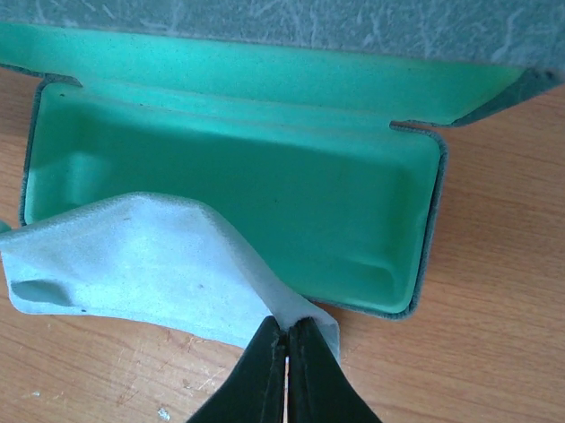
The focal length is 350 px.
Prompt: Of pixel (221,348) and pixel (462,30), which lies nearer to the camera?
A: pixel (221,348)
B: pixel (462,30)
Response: B

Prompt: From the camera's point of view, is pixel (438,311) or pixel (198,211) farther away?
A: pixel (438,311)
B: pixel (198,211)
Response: A

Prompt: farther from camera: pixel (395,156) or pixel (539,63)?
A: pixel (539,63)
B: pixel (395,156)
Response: B

